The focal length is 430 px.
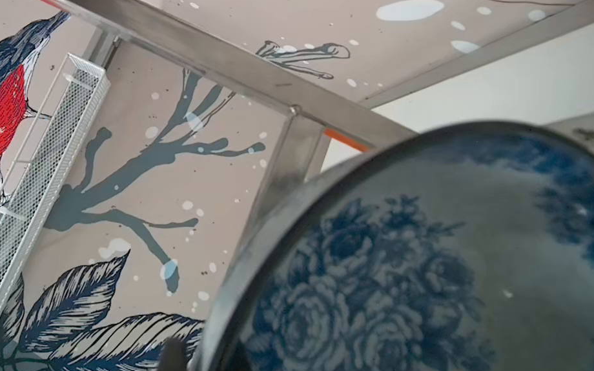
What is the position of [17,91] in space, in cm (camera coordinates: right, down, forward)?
(-40.5, -12.4, 55.6)

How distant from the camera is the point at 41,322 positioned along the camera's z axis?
57.2 centimetres

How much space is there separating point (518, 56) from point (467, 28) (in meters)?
0.08

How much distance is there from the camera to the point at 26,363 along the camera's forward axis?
0.57 m

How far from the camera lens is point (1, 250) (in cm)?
51.7

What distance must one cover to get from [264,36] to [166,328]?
0.40 meters

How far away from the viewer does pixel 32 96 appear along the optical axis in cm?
56.2

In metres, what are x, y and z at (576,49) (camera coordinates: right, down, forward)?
(0.154, -0.075, 0.278)

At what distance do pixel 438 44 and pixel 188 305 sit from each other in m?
0.45

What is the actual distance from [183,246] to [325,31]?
1.125 feet

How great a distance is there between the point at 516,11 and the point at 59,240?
22.79 inches

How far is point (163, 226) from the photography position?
619 mm

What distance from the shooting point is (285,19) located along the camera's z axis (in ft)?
1.62

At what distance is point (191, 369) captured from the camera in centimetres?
8.8

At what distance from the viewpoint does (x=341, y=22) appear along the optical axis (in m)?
0.46

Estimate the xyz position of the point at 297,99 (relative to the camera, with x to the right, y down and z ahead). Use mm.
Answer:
(0, -29, 157)

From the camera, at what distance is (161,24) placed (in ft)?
0.47

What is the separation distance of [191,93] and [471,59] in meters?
0.38
